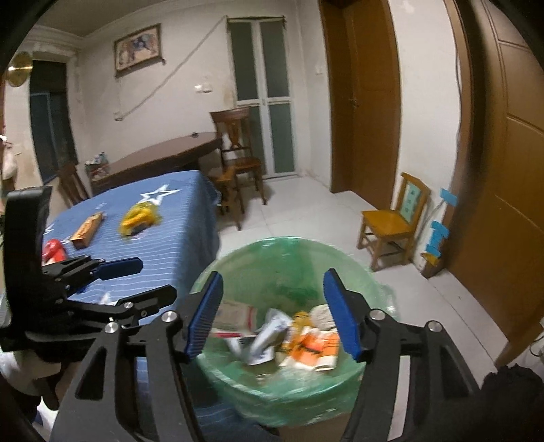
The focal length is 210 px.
Q1. Depth of the spot at [371, 170] from the viewer?
A. 0.77m B. 1.60m
A1. B

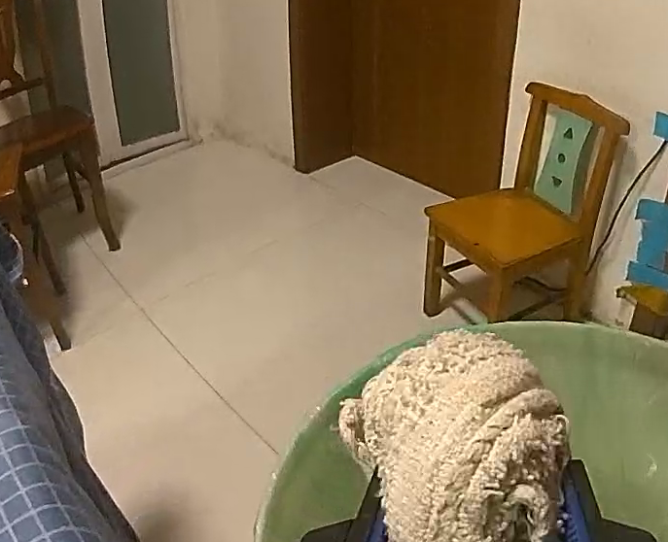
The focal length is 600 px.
Q2. Depth of the spot at [377, 160] from the viewer?
A. 0.86m B. 2.02m C. 3.09m D. 1.32m
A2. B

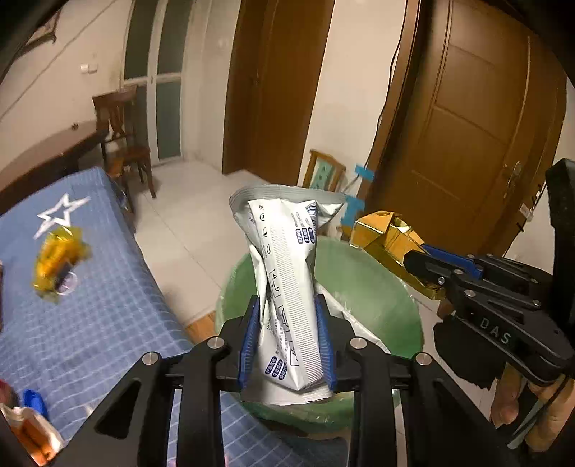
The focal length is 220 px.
Q3. Depth of the spot at [213, 64] from the viewer?
A. 1.36m B. 4.09m C. 2.36m D. 0.78m
A3. A

